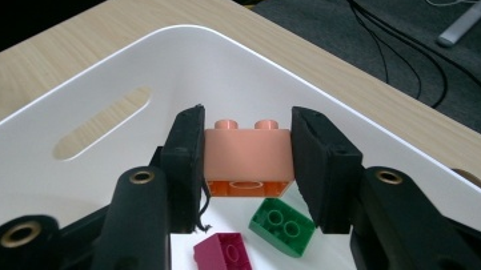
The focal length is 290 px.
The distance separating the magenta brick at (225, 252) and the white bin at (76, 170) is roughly 13.3 centimeters.
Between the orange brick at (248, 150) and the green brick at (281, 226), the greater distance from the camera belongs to the green brick.
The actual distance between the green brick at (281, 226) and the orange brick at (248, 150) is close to 16.8 centimeters.
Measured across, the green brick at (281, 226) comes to 4.7 centimeters.
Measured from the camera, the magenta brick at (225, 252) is 23.2 centimeters away.
